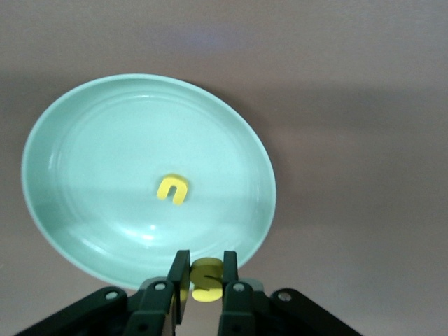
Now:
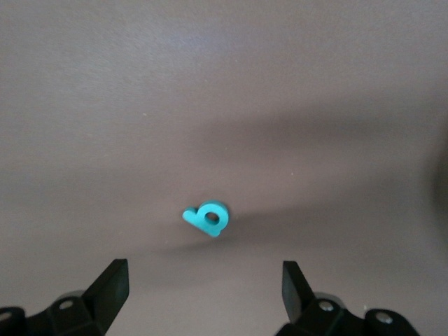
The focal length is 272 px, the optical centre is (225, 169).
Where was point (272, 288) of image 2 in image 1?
out of view
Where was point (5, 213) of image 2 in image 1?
out of view
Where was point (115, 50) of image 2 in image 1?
out of view
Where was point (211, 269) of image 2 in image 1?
out of view
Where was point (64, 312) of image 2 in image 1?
on the gripper
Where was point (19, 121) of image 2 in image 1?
out of view
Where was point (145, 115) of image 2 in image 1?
out of view
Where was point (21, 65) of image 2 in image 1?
out of view
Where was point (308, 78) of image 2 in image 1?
out of view
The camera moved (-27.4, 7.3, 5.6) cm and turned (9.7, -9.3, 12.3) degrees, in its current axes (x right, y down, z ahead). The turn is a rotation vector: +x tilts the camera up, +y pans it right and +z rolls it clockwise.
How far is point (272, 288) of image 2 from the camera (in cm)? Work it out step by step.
In image 1: out of view, so can't triangulate
Estimated depth ≈ 22.7 cm
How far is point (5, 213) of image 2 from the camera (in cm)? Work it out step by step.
In image 1: out of view, so can't triangulate
Estimated depth ≈ 22.2 cm
